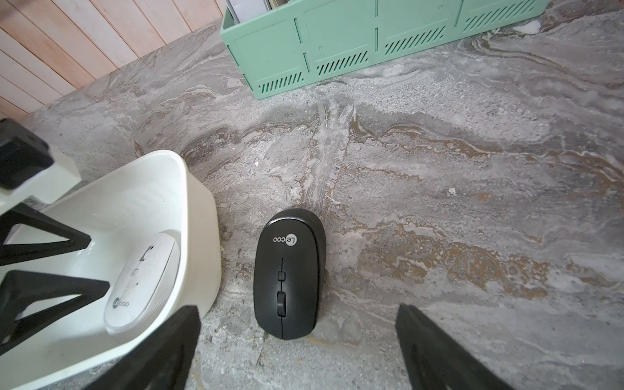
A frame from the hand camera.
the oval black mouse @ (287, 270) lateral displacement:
1 cm to the left.
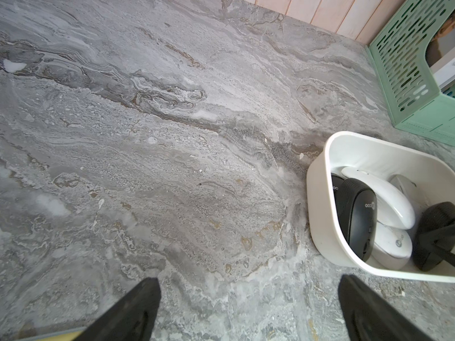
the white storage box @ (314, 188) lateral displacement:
8 cm to the right.
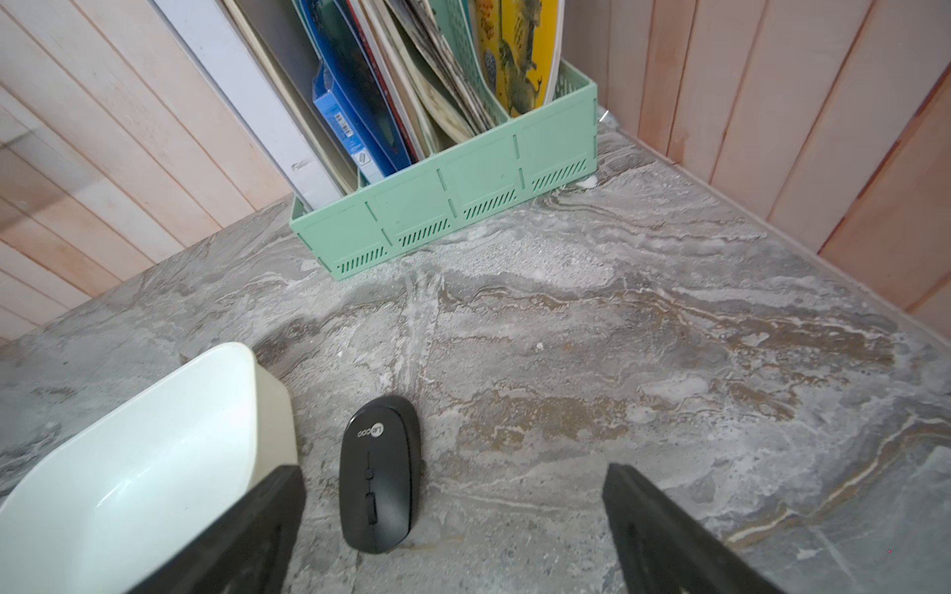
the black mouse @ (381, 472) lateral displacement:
5 cm to the left.
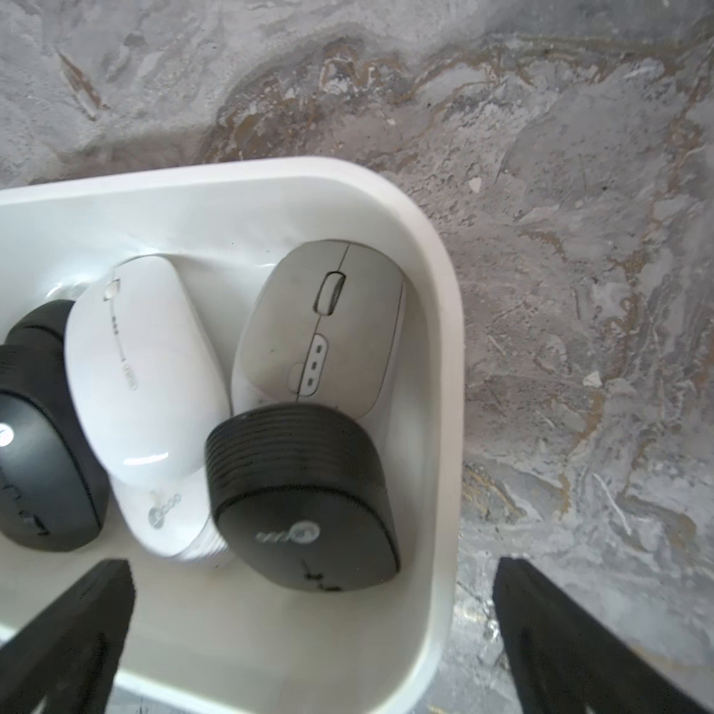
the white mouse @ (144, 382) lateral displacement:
7 cm to the left.
